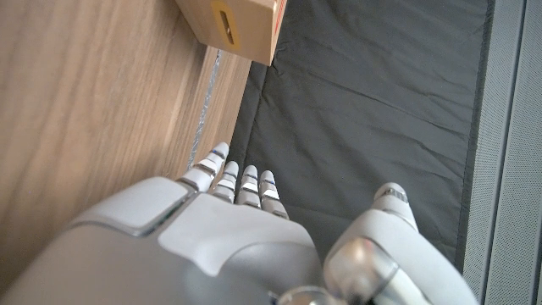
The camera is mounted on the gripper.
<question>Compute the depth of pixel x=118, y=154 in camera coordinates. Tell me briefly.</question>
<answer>Pixel x=118, y=154 lies at roughly 14.1 centimeters from the camera.</answer>
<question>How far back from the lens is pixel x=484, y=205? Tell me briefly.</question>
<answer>Measured from the camera, pixel x=484, y=205 is 114.4 centimeters away.</answer>
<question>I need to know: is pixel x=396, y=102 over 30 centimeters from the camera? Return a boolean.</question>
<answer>True</answer>
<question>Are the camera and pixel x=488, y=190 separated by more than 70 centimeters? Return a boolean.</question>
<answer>True</answer>
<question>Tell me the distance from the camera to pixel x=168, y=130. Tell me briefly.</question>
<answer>The photo places pixel x=168, y=130 at a depth of 19.8 centimeters.</answer>
